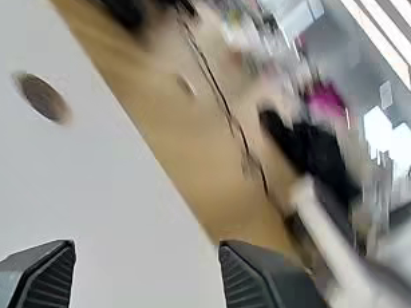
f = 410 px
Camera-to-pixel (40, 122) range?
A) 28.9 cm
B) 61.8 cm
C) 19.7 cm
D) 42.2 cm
A) 28.9 cm
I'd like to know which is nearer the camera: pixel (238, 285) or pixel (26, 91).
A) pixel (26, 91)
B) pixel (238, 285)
B) pixel (238, 285)
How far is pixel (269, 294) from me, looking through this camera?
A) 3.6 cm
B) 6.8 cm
B) 6.8 cm
